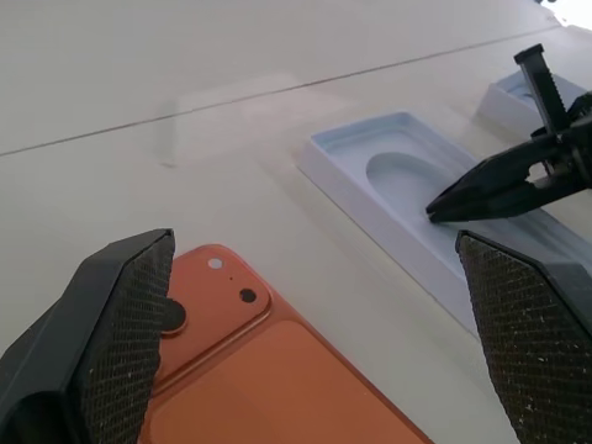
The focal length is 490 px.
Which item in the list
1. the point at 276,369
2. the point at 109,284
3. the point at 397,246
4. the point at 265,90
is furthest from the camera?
the point at 265,90

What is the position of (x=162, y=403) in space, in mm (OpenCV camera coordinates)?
(-42, 57, 153)

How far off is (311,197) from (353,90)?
14.7cm

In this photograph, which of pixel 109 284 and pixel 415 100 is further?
pixel 415 100

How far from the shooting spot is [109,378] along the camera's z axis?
0.215ft

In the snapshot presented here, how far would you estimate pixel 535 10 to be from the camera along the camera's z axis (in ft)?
2.412

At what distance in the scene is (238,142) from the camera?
29.6 cm

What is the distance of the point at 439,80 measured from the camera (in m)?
0.440

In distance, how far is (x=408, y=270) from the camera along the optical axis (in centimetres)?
24.7

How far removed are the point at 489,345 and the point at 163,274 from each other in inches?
2.56

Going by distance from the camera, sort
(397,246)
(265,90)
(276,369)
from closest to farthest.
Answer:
(276,369) → (397,246) → (265,90)

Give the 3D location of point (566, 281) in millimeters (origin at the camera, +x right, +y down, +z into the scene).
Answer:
(41, 9, 75)

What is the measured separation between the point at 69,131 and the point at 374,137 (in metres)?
0.184

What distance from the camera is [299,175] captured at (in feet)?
0.942

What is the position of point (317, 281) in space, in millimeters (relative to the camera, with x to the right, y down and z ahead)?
(10, 28, 232)

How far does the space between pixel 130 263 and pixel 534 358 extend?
66mm

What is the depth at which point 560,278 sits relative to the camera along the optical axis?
7.6cm

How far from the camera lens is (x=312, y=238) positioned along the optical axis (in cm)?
25.2

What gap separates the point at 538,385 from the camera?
0.077m

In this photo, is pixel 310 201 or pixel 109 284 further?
pixel 310 201

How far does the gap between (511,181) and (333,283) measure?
0.359 feet

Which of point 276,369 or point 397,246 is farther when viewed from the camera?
point 397,246

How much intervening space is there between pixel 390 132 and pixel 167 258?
0.819 ft
